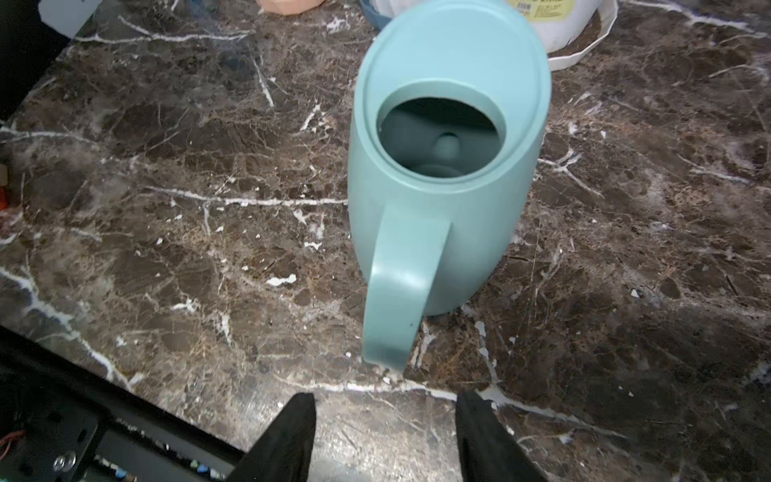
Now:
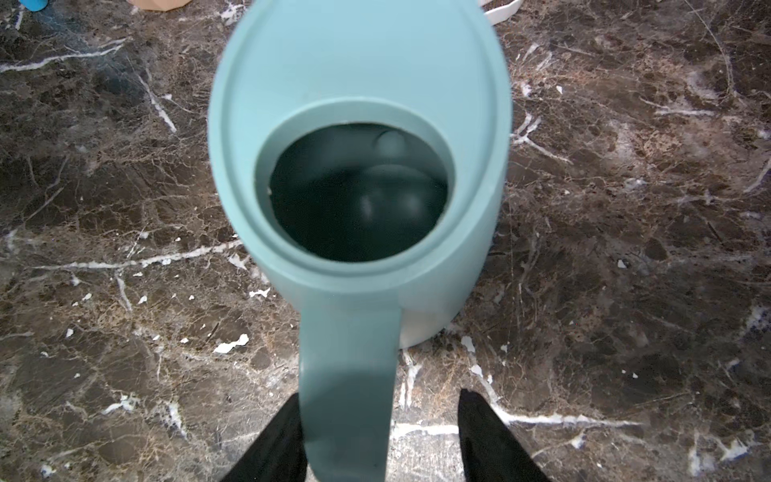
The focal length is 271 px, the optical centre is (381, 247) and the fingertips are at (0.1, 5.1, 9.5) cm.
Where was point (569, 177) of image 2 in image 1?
[598, 208]
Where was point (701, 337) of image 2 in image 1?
[702, 376]
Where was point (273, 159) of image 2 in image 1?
[388, 110]
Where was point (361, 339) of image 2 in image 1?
[420, 237]
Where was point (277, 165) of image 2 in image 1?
[386, 117]
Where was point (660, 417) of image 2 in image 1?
[649, 437]
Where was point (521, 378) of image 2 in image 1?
[522, 369]
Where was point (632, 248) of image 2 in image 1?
[647, 281]
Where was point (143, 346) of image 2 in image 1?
[212, 265]
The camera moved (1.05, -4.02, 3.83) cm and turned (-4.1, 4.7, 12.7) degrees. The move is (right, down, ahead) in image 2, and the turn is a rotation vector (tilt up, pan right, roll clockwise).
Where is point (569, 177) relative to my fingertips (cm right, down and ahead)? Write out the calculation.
Match in image 1: (598, 208)
Lens distortion: small
Without the rotation = (598, 208) rotated by (4.1, -4.7, -12.7) degrees = (552, 148)
Disparity in y = 148 − 177 = -29 px
Pixels from centre = 148 − 247 = -99 px
Depth = (focal length × move down − pixels from centre × move ahead) ÷ disparity = (271 × (-4.02) − (-99) × 3.83) ÷ (-29) = (-1089.42 − (-379.17)) ÷ (-29) = -710.25 ÷ (-29) = 24.5 cm
Right of the camera ≈ 17.0 cm
Down from the camera ≈ -6.0 cm
Offset = (right, down, depth) − fingertips = (17.0, -6.0, 24.5) − (0.1, 5.1, 9.5) = (16.9, -11.1, 15.0) cm
Between the fingers? no
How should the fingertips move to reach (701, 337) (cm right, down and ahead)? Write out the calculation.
Match in image 1: (702, 376)
Lens distortion: small
Without the rotation = (702, 376) rotated by (4.1, -4.7, -12.7) degrees = (663, 280)
Disparity in y = 280 − 337 = -57 px
Pixels from centre = 280 − 247 = 33 px
Depth = (focal length × move down − pixels from centre × move ahead) ÷ disparity = (271 × (-4.02) − 33 × 3.83) ÷ (-57) = (-1089.42 − 126.39) ÷ (-57) = -1215.81 ÷ (-57) = 21.3 cm
Right of the camera ≈ 25.3 cm
Down from the camera ≈ 6.6 cm
Offset = (right, down, depth) − fingertips = (25.3, 6.6, 21.3) − (0.1, 5.1, 9.5) = (25.2, 1.5, 11.8) cm
Between the fingers? no
